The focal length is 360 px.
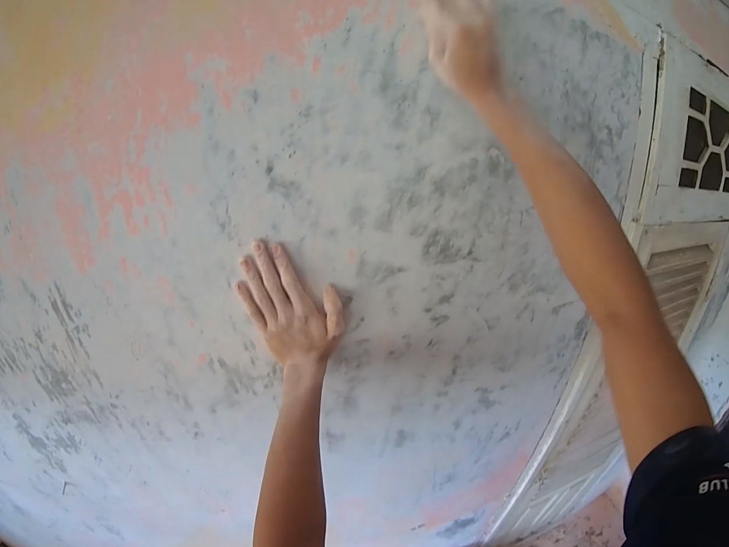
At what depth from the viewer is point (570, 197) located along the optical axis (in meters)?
0.284

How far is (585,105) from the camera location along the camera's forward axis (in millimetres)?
402

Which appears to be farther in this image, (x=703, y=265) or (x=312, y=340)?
(x=703, y=265)

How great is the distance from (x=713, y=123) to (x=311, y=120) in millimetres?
882

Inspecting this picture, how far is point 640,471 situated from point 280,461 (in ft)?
1.106

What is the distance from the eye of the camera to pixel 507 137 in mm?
313

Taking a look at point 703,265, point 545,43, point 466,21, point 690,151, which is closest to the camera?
point 466,21

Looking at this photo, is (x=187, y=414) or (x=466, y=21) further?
(x=187, y=414)

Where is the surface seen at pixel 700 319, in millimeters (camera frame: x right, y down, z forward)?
(1195, 161, 838)

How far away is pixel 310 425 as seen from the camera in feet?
1.262

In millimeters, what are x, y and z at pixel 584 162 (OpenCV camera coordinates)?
(330, -172, 445)

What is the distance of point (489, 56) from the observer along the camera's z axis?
0.952 ft

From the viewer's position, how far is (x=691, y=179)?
0.508 m

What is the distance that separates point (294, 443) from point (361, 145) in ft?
1.091

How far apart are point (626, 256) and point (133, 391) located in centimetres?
64.2

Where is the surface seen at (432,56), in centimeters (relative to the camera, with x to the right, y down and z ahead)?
(6.7, -22.8, 31.8)

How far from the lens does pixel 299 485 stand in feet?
1.048

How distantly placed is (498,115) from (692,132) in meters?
0.584

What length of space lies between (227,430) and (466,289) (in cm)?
44.5

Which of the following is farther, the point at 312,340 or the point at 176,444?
the point at 176,444

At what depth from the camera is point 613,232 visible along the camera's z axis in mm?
268

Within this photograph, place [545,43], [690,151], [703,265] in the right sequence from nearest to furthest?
[545,43] → [690,151] → [703,265]

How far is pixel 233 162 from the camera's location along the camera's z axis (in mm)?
342
